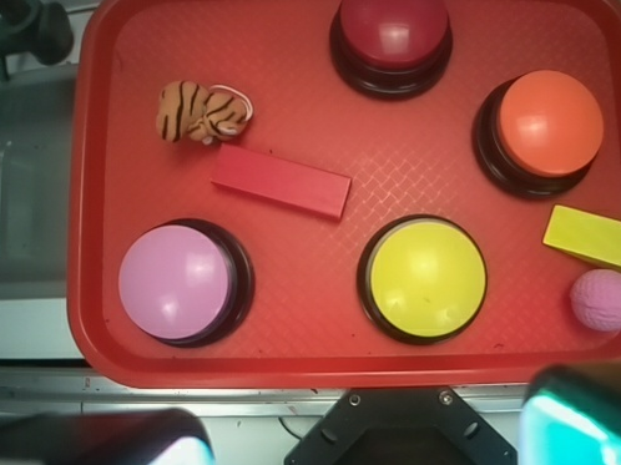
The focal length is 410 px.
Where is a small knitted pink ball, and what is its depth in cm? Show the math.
Position in the image: (602, 299)
Edges: (604, 269), (604, 332)
Apparent span = 332 - 269 = 63 px
Physical span ~ 4.0 cm
Depth = focal length * physical span / apparent span = 410 * 4.0 / 63 = 26.0 cm
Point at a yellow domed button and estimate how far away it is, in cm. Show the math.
Position in the image: (424, 278)
Edges: (422, 216), (422, 343)
Apparent span = 343 - 216 = 127 px
Physical span ~ 7.6 cm
Depth = focal length * physical span / apparent span = 410 * 7.6 / 127 = 24.5 cm
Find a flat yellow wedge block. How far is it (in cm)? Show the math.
Position in the image: (599, 238)
Edges: (591, 260), (603, 217)
Apparent span = sqrt((603 - 591)**2 + (260 - 217)**2) = 45 px
Physical span ~ 3.1 cm
Depth = focal length * physical span / apparent span = 410 * 3.1 / 45 = 28.2 cm
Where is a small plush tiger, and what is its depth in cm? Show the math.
Position in the image: (201, 111)
Edges: (158, 110), (251, 116)
Apparent span = sqrt((251 - 158)**2 + (116 - 110)**2) = 93 px
Physical span ~ 5.5 cm
Depth = focal length * physical span / apparent span = 410 * 5.5 / 93 = 24.2 cm
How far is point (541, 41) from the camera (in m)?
0.291
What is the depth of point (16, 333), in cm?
28.0
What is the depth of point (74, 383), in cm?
28.0
